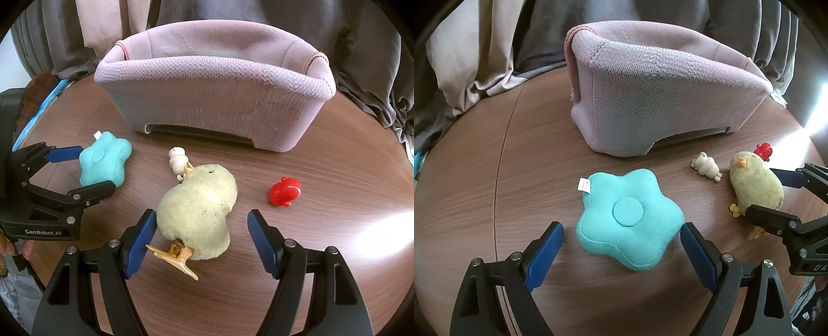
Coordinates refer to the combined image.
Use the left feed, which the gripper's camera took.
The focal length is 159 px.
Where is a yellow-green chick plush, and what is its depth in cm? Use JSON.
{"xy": [199, 207], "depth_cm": 9.8}
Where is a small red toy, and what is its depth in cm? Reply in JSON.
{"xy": [285, 191], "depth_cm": 11.9}
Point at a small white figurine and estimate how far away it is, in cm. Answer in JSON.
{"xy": [179, 161], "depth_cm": 15.4}
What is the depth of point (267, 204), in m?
0.141
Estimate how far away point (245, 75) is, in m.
0.084
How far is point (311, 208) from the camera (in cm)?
13.4
